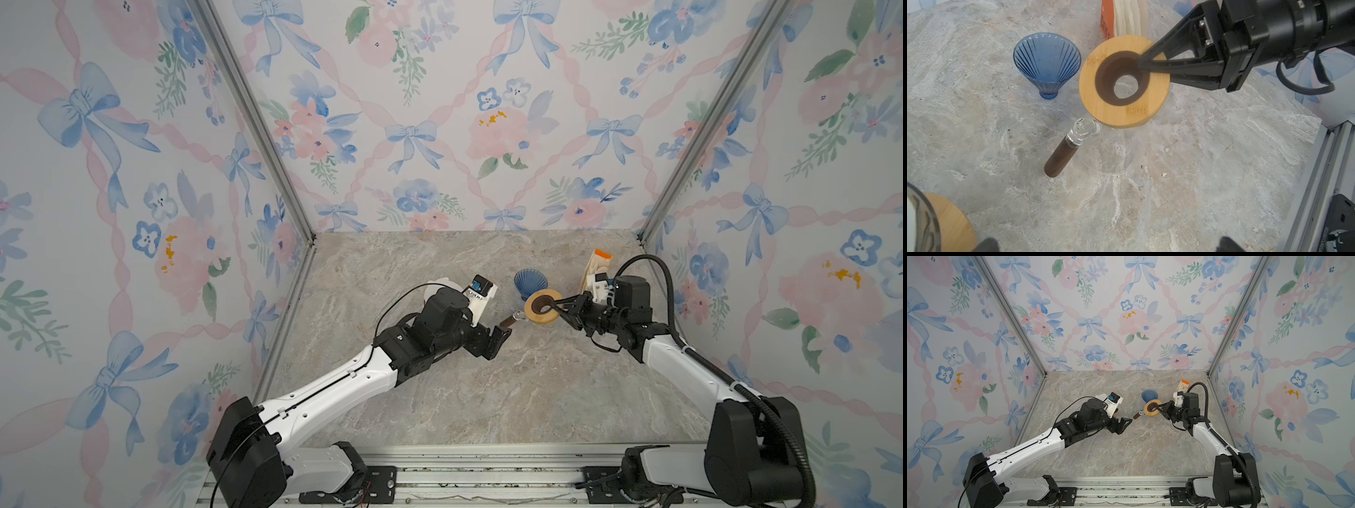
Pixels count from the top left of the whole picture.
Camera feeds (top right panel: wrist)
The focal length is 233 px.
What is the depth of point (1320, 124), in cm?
51.4
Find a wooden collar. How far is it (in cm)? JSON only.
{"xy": [1126, 115], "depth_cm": 23.8}
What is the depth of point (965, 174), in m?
0.311
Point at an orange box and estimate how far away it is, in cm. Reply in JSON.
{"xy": [1108, 1], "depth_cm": 43.9}
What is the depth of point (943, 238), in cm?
18.4
